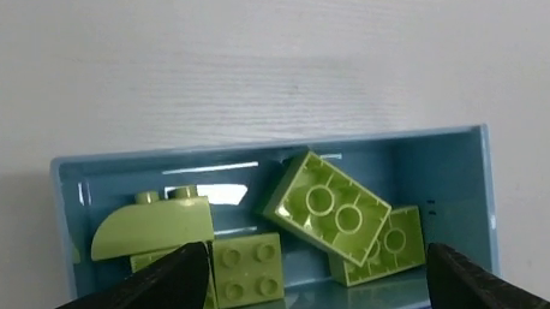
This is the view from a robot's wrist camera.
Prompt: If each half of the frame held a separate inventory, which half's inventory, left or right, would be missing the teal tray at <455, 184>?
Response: Left

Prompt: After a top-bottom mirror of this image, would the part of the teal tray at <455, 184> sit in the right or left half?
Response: Right

